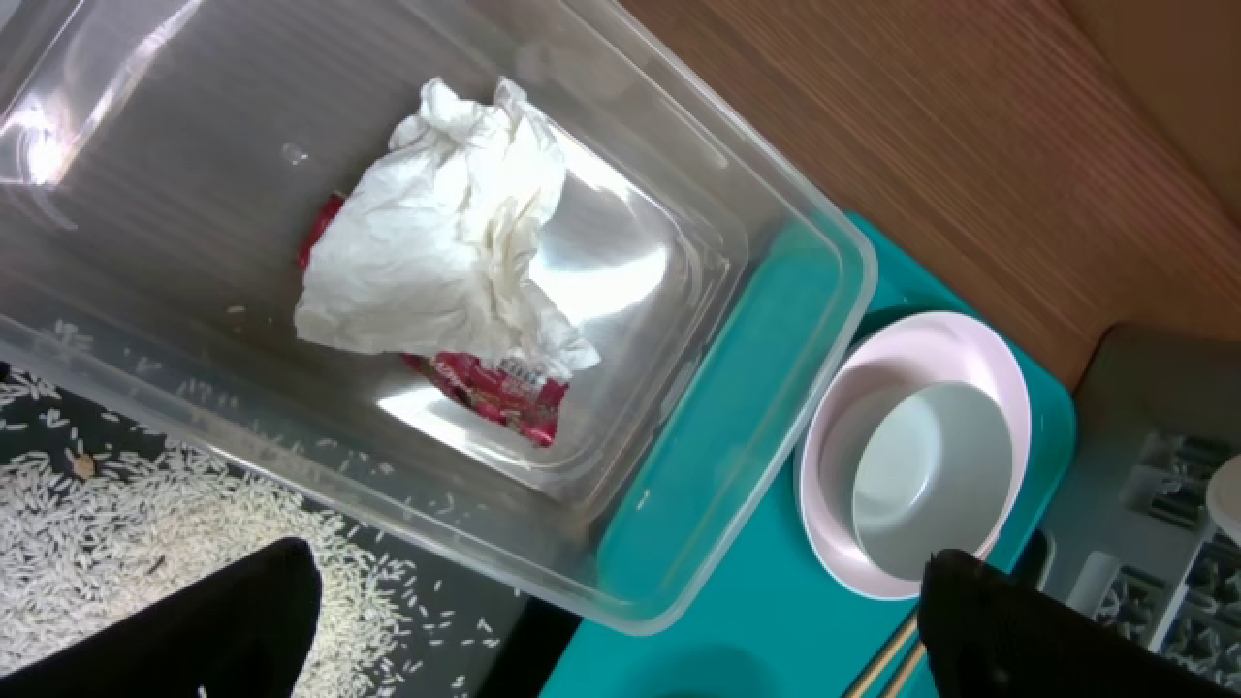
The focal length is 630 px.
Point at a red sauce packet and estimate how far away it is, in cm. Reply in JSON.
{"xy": [510, 396], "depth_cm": 28.1}
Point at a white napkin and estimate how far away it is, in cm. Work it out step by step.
Location: (419, 287)
Opposite edges: (444, 350), (478, 104)
Size in pixels = √((478 − 444)² + (350 − 104)²) = 248 px
Actual size ≈ 10.6 cm
Depth = focal length × actual size ÷ size in pixels = 630 × 10.6 ÷ 248 = 26.9 cm
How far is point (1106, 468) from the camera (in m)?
0.433
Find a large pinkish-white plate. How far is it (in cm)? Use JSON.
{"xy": [937, 348], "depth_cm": 39.7}
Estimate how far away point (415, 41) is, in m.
0.279
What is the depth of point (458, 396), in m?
0.272
